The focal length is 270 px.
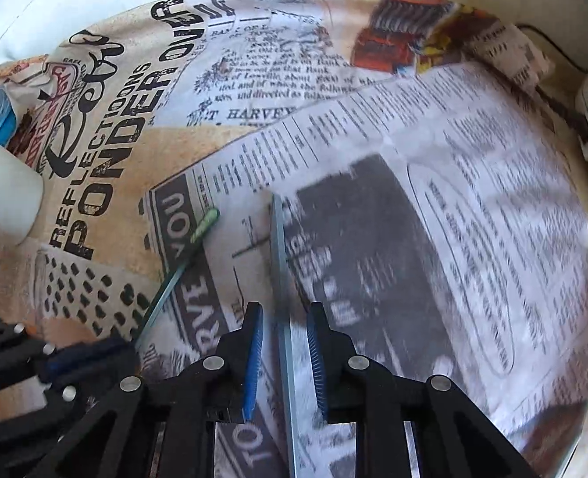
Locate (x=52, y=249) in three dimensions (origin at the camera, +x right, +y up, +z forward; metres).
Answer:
(-0.198, -0.007, 0.157)

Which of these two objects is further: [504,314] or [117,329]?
[117,329]

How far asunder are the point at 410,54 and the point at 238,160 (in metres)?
0.17

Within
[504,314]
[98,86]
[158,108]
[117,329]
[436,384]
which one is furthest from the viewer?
[98,86]

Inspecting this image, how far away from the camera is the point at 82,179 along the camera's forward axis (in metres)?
0.17

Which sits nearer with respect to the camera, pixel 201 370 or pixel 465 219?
pixel 201 370

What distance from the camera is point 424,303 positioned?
0.387 ft

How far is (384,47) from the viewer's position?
0.587 ft

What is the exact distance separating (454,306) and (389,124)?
0.369 ft

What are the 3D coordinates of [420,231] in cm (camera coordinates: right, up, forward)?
(6.4, 0.4, 12.8)

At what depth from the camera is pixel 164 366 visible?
123mm

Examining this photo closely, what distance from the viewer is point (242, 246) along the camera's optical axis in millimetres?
137

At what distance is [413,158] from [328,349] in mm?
116

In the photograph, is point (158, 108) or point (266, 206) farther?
point (158, 108)

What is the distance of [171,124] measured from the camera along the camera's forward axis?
17.4cm

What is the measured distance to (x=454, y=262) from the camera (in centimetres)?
12.1

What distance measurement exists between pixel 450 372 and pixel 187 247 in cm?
15.4

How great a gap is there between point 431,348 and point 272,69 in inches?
8.36

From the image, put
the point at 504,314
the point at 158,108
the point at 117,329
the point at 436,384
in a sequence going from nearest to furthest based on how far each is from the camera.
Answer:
the point at 436,384 < the point at 504,314 < the point at 117,329 < the point at 158,108

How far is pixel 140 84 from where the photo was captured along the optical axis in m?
0.20

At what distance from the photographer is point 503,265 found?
0.12m

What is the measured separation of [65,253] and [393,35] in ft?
1.10

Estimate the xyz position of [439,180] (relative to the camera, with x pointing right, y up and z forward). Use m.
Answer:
(0.083, 0.033, 0.136)
